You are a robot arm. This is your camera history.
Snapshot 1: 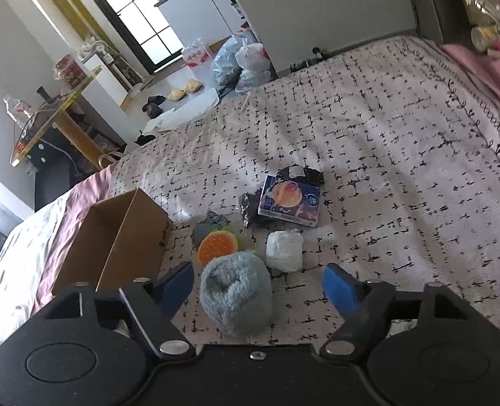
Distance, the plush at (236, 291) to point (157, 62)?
Going straight from the plush at (236, 291) to point (157, 62) covers 3389mm.

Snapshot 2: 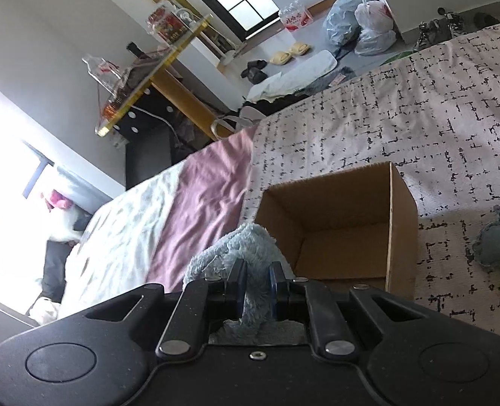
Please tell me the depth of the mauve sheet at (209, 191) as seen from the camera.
The mauve sheet at (209, 191) appears at a camera distance of 604mm.

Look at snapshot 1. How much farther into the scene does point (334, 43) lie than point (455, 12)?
Along the optical axis, point (334, 43) is offset behind point (455, 12) by 931mm.

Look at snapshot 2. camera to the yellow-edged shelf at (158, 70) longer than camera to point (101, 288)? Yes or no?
No

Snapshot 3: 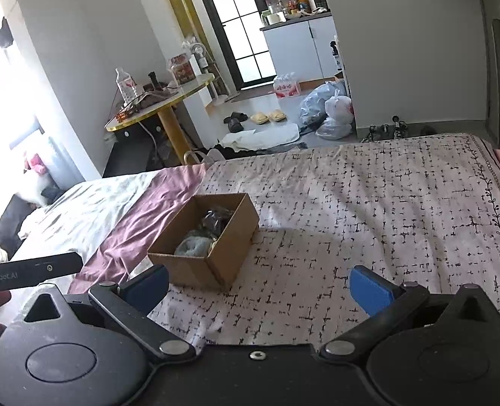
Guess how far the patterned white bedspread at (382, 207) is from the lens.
The estimated depth of the patterned white bedspread at (382, 207) from the camera is 545mm.

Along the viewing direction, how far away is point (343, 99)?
Point (343, 99) has a depth from the camera of 1584mm.

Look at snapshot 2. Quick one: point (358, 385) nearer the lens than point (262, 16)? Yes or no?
Yes

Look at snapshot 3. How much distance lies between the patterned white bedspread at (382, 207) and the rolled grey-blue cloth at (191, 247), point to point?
The patterned white bedspread at (382, 207) and the rolled grey-blue cloth at (191, 247) are 401mm apart.

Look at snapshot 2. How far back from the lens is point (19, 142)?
Relative to the camera, point (19, 142) sits at a depth of 1989mm.

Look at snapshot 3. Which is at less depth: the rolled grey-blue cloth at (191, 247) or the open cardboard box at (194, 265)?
Out of the rolled grey-blue cloth at (191, 247) and the open cardboard box at (194, 265), closest to the camera is the open cardboard box.

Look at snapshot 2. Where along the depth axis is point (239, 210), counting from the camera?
In camera coordinates, point (239, 210) has a depth of 504mm.

